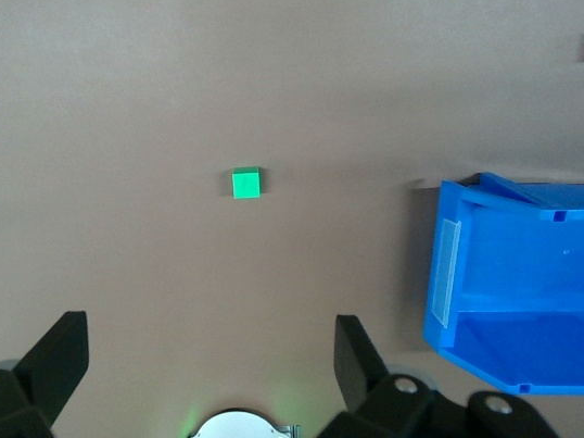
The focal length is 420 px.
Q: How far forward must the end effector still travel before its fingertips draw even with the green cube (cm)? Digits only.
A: 40.6
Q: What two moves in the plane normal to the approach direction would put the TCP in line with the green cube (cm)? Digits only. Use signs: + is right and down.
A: [+1.6, -3.2]
